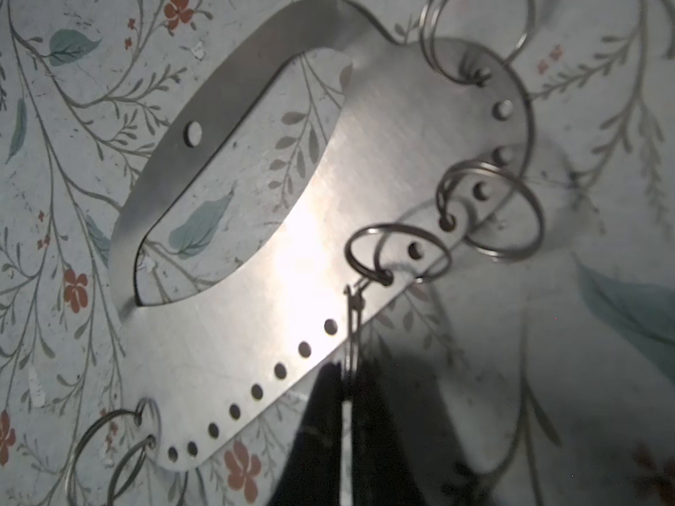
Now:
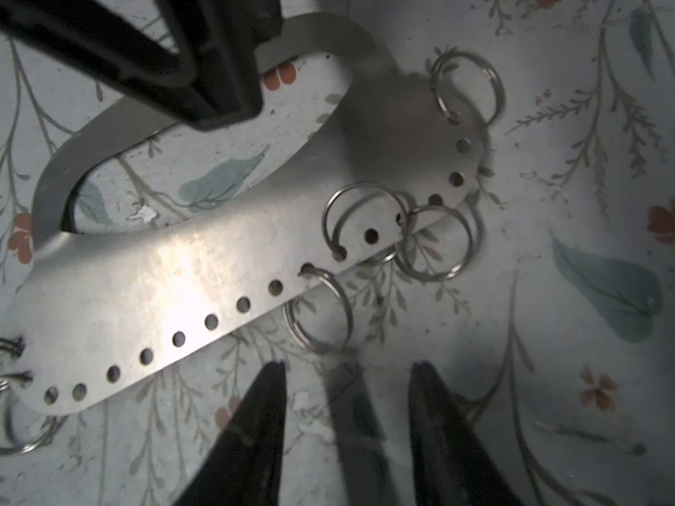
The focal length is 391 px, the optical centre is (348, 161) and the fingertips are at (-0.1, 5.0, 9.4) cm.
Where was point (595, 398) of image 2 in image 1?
[657, 490]
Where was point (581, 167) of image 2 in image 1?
[617, 155]
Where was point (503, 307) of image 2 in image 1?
[510, 359]
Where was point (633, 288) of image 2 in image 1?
out of view
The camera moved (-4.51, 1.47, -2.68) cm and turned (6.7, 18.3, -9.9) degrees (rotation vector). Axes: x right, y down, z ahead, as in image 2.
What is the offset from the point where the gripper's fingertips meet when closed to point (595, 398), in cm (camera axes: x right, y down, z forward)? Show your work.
In image 1: (657, 490)
Lens distortion: small
Corrected for the turn = (657, 490) rotated by (-6.7, -18.3, 9.9) degrees = (455, 550)
Parallax in y = 550 - 398 = 152 px
Pixels from centre = 550 - 161 = 389 px
Depth = (focal length * move down - pixels from centre * move ahead) / parallax = (391 * 1.47 - 389 * (-2.68)) / 152 = (574.77 - (-1042.52)) / 152 = 1617.29 / 152 = 10.6 cm
Right of the camera ≈ 6.7 cm
Down from the camera ≈ 6.0 cm
Offset = (right, down, depth) - fingertips = (6.7, 6.0, 10.6) - (-0.1, 5.0, 9.4) = (6.8, 1.0, 1.2) cm
Between the fingers? no
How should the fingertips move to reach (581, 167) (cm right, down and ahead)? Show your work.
In image 1: (617, 155)
Lens distortion: small
Corrected for the turn = (617, 155) rotated by (-6.7, -18.3, 9.9) degrees = (458, 229)
Parallax in x = 458 - 581 = -123 px
Pixels from centre = 458 - 348 = 110 px
Depth = (focal length * move right - pixels from centre * move ahead) / parallax = (391 * (-4.51) - 110 * (-2.68)) / (-123) = (-1763.41 - (-294.8)) / (-123) = -1468.61 / (-123) = 11.9 cm
Right of the camera = (x - centre x) * depth / focal length = (581 - 348) * 11.9 / 391 = 7.1 cm
Down from the camera = (y - centre y) * depth / focal length = (167 - 161) * 11.9 / 391 = 0.2 cm
Offset = (right, down, depth) - fingertips = (7.1, 0.2, 11.9) - (-0.1, 5.0, 9.4) = (7.2, -4.8, 2.5) cm
Between the fingers? no
